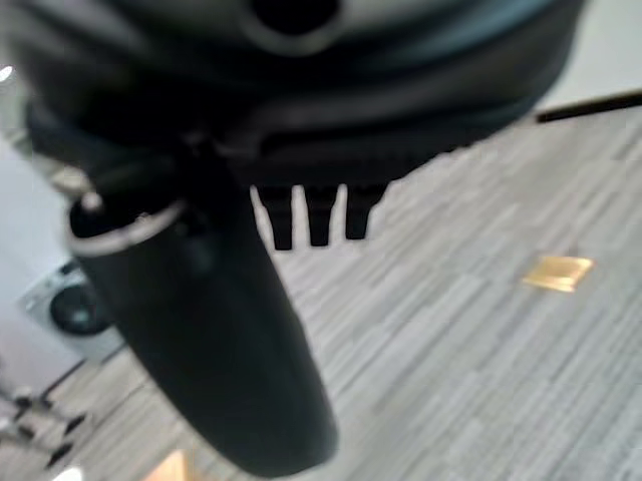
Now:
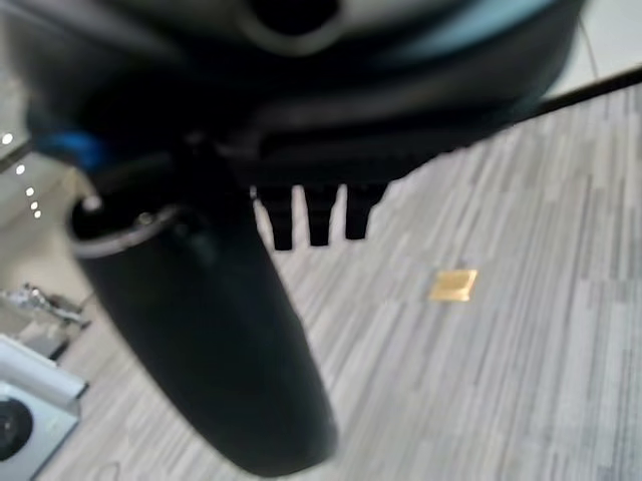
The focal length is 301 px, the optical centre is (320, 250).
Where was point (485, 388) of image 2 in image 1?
[563, 386]
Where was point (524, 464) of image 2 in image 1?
[586, 470]
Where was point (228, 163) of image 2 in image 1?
on the gripper
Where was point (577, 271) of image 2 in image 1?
out of view
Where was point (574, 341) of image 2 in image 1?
out of view
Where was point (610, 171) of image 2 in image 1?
out of view
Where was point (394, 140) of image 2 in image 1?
on the gripper
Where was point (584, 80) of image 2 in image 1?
out of view
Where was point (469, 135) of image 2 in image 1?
on the gripper
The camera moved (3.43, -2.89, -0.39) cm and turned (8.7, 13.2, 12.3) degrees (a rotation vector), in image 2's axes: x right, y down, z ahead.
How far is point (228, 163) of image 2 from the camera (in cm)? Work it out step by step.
In image 1: it moves with the camera, so can't triangulate
Depth by eye: about 7.0 cm
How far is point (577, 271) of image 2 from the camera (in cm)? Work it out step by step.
In image 1: out of view, so can't triangulate
Depth by eye: about 67.0 cm
